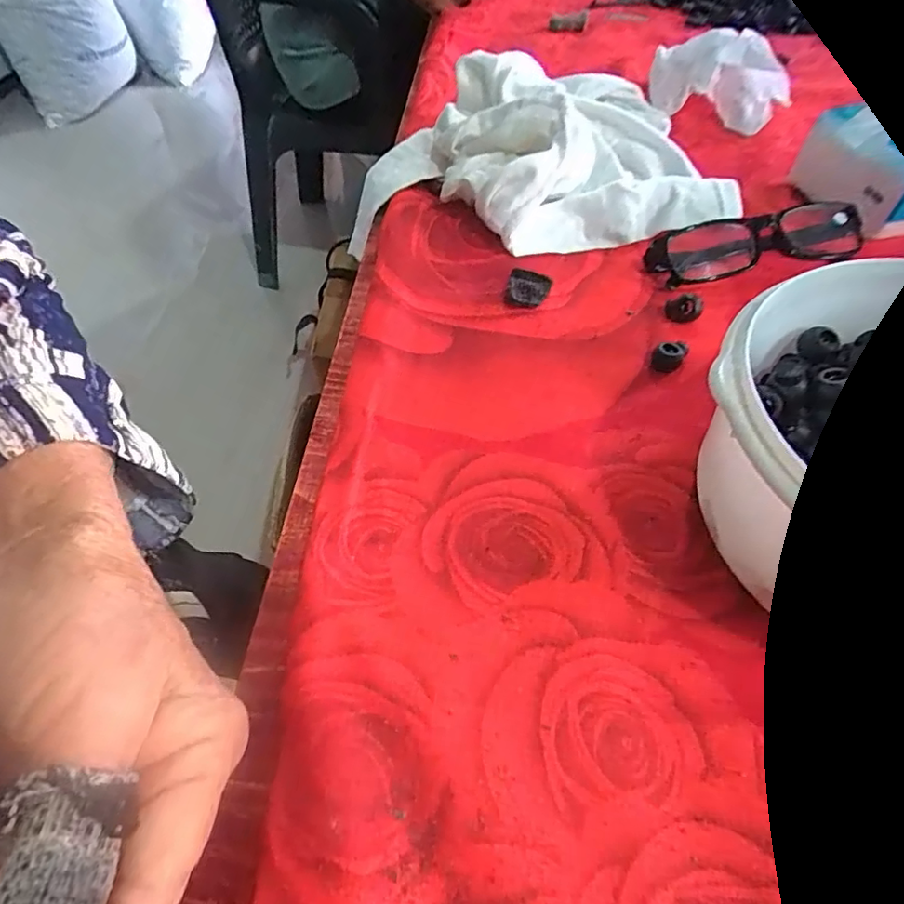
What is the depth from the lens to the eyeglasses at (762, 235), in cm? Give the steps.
Edge pixels: (643, 262), (861, 226)
True size across the view ≈ 13.5 cm
Size in pixels = √((861 − 643)² + (262 − 226)²) = 221 px
Focal length ≈ 560 px
Distance = focal length × true size / size in pixels = 560 × 13.5 / 221 = 34.2 cm
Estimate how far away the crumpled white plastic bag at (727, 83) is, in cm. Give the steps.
Edge pixels: (647, 83), (790, 82)
True size across the view ≈ 12.4 cm
Size in pixels = √((790 − 647)² + (83 − 82)²) = 143 px
Distance = focal length × true size / size in pixels = 560 × 12.4 / 143 = 48.6 cm
